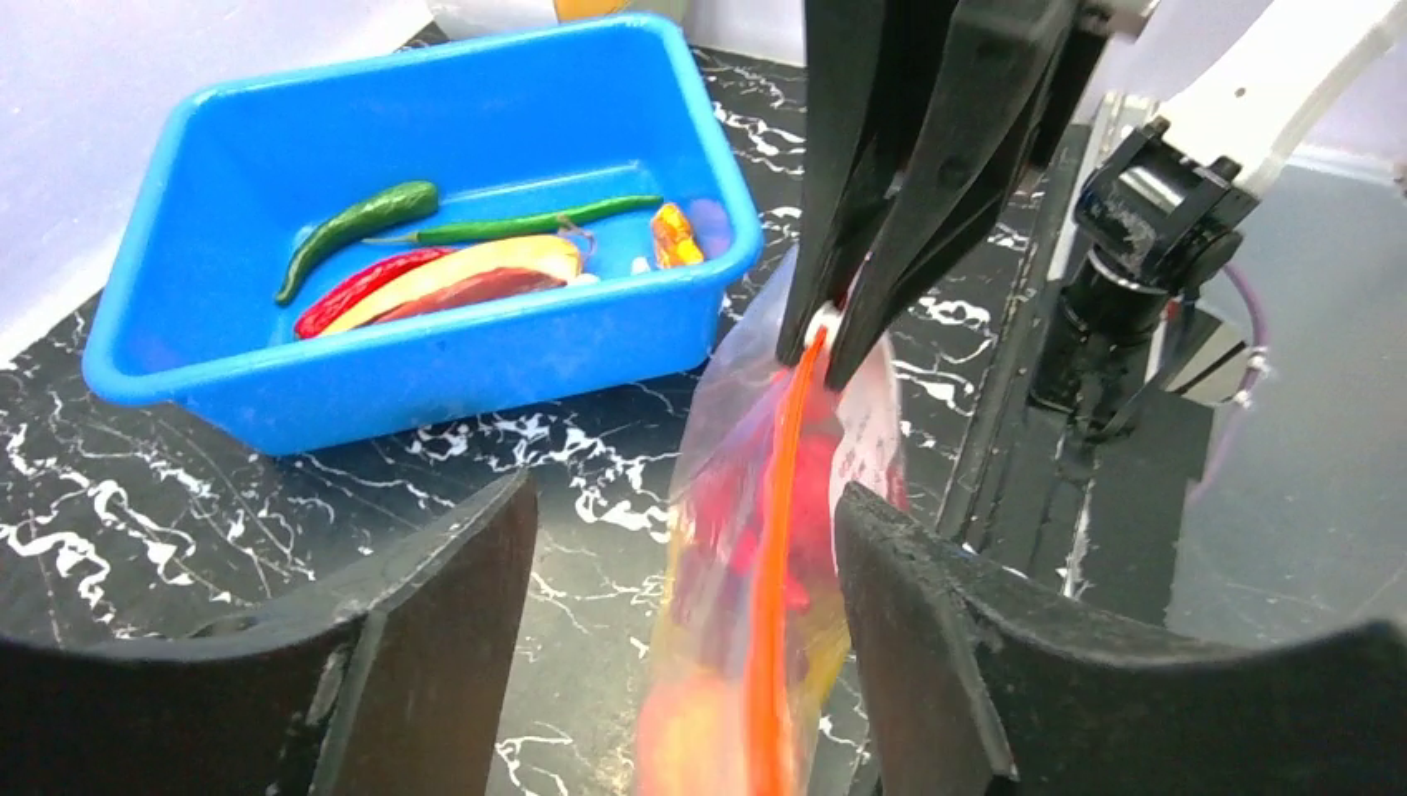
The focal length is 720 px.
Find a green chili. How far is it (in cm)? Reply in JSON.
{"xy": [407, 203], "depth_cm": 60.7}
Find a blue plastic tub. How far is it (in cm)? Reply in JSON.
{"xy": [555, 116], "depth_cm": 60.9}
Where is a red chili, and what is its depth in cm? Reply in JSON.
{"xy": [359, 286], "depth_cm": 54.5}
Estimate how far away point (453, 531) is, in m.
0.11
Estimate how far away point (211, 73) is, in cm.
65.0
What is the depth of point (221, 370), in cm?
38.2
